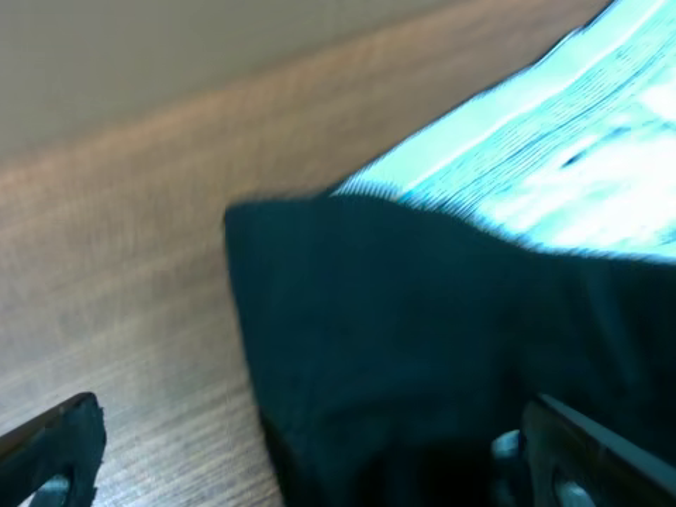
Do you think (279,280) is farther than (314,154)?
No

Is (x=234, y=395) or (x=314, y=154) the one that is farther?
(x=314, y=154)

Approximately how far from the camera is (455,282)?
0.17m

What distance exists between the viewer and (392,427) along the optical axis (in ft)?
0.50

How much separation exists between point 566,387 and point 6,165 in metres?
0.25

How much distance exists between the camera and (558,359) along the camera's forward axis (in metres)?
0.16

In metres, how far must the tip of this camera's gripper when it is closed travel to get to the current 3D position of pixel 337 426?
0.06

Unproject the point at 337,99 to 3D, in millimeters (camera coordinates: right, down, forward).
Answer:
(-1, -73, 217)

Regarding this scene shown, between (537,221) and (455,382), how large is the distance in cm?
7.6

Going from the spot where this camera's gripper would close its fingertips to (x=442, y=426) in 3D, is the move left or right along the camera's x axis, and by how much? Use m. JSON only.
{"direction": "right", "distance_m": 0.040}

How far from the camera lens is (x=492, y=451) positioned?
150 mm

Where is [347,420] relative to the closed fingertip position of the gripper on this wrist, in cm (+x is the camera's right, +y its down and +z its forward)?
(0.8, 2.2, 5.8)

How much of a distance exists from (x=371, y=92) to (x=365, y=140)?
0.03 metres

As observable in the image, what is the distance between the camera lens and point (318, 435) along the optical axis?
15.1 centimetres

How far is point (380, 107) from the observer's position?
0.705 ft

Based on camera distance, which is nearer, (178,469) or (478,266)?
(178,469)

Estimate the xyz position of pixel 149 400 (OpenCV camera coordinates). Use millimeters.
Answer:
(-67, 52, 158)

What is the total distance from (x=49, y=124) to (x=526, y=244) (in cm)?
20.9

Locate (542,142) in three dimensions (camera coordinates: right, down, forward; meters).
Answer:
(0.091, -0.049, 0.206)

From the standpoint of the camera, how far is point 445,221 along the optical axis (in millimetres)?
186

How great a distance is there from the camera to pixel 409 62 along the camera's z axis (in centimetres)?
22.7

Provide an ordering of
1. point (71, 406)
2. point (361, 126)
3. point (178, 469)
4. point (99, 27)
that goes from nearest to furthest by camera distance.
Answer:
point (71, 406) < point (178, 469) < point (99, 27) < point (361, 126)

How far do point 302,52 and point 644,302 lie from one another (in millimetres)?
184

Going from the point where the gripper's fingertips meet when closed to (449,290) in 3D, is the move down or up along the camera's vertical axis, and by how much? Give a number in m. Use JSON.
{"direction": "up", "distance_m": 0.020}

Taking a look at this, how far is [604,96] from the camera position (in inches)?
8.57

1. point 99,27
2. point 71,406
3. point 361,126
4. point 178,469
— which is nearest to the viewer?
point 71,406

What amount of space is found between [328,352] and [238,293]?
41 millimetres
